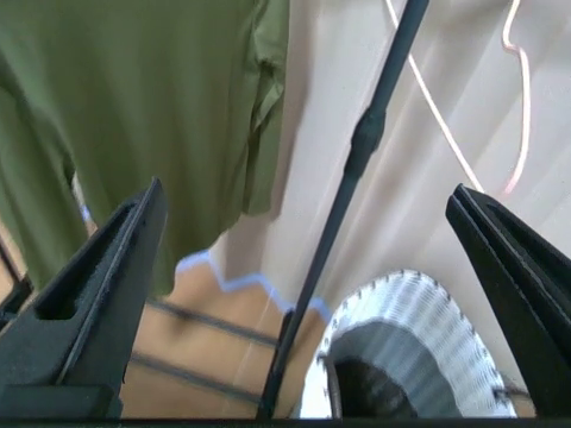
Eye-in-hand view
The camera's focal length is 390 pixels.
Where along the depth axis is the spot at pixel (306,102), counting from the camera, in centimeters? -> 67.7 centimeters
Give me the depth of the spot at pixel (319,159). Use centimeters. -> 76.4 centimeters
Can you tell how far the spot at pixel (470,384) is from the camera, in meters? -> 0.713 meters
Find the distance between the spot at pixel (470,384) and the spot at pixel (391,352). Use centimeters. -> 22.1 centimeters
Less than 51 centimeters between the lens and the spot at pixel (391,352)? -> no
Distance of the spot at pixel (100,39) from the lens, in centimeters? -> 43.7 centimeters
